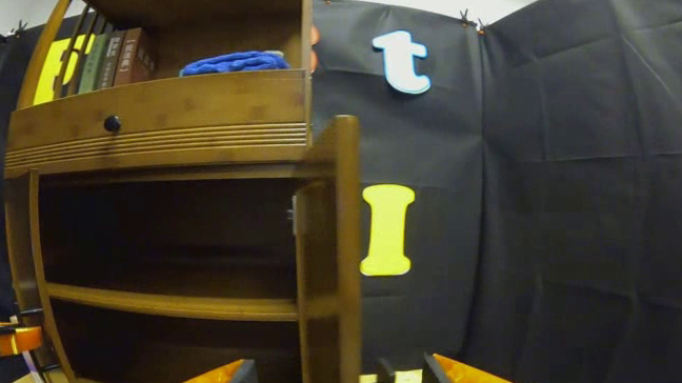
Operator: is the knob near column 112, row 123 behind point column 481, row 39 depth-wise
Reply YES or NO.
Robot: NO.
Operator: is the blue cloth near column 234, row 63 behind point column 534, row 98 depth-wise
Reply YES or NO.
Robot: NO.
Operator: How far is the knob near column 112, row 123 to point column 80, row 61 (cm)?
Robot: Somewhere around 45.4 cm.
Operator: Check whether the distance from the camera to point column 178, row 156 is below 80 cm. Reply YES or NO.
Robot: YES.
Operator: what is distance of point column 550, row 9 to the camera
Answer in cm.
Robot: I'd estimate 81.4 cm.
